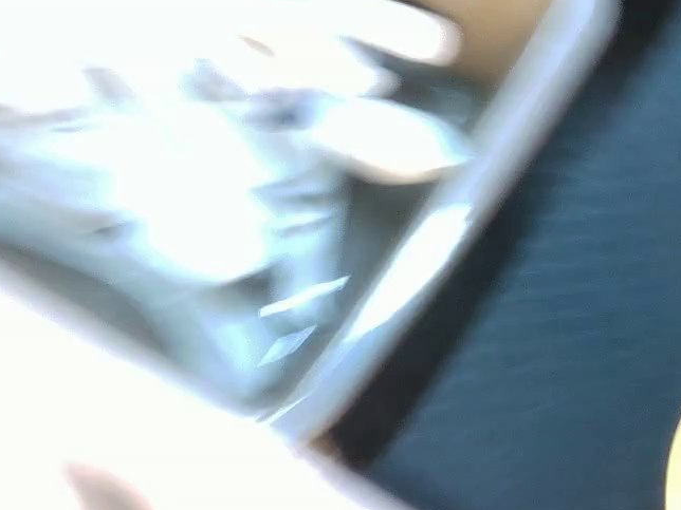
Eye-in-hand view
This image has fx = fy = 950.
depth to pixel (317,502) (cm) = 34.0
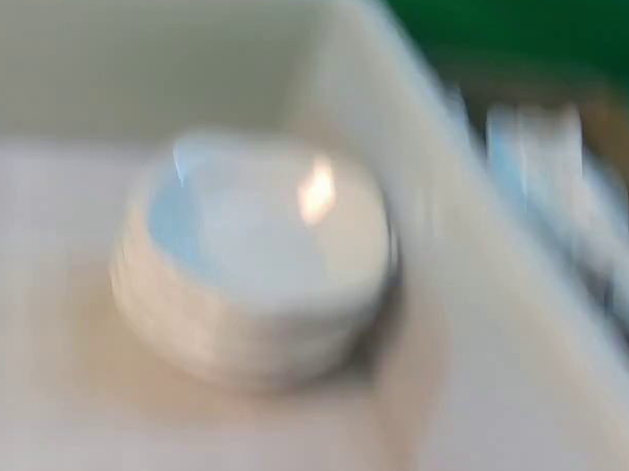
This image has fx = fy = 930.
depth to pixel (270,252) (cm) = 48.2
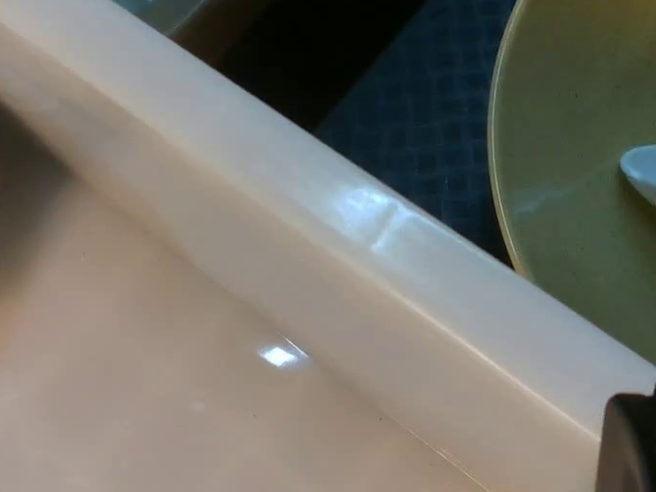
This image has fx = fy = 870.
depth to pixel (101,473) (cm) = 32.2
